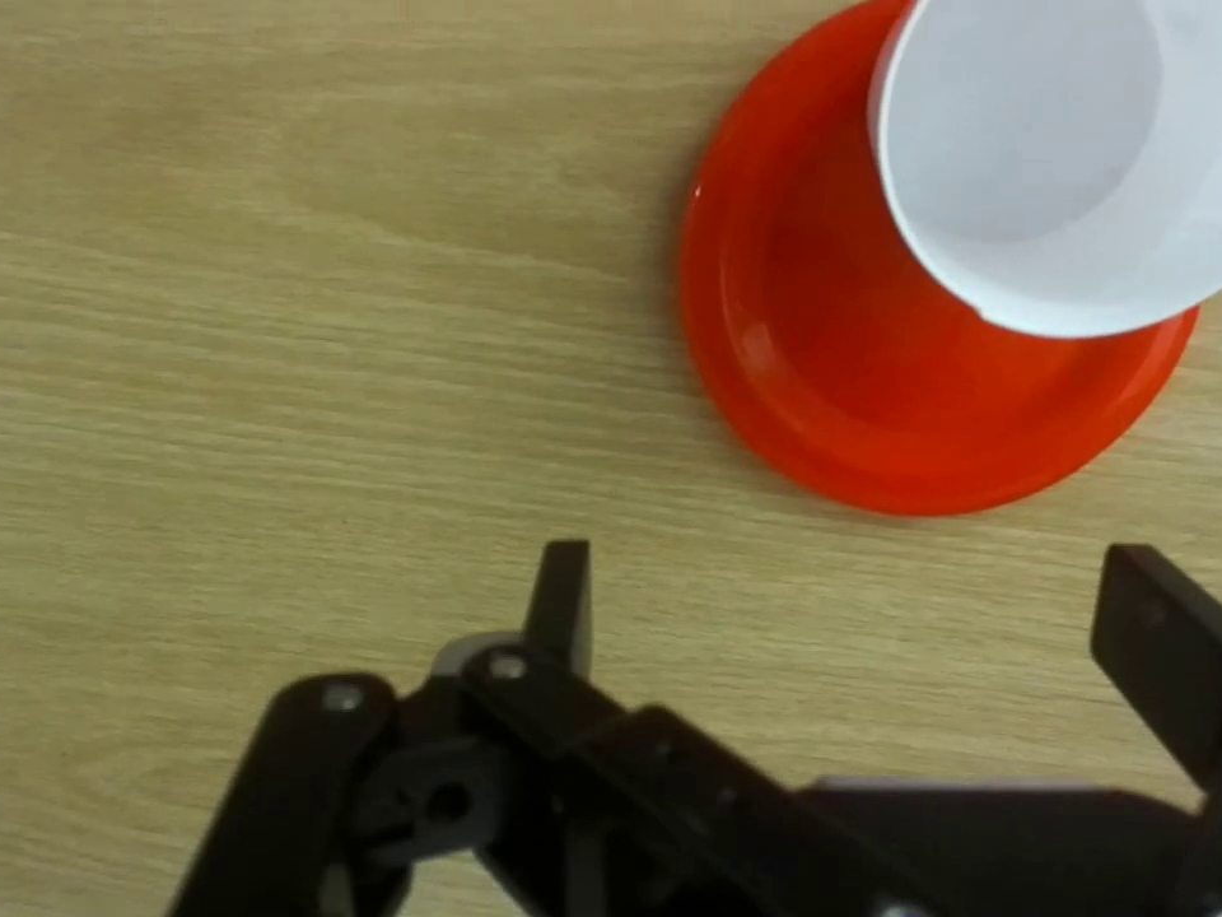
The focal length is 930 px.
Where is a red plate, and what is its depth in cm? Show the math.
Position in the image: (927, 412)
Endpoints: (726, 116), (1064, 476)
Size in the image = sqrt((1064 - 726)^2 + (476 - 116)^2) = 494 px
Actual size ≈ 13.5 cm
Depth = focal length * actual size / size in the image = 930 * 13.5 / 494 = 25.4 cm
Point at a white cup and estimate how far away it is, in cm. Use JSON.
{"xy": [1102, 131], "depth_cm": 23.8}
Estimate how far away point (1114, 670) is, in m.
0.156
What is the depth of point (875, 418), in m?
0.262
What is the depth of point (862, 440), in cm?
26.2
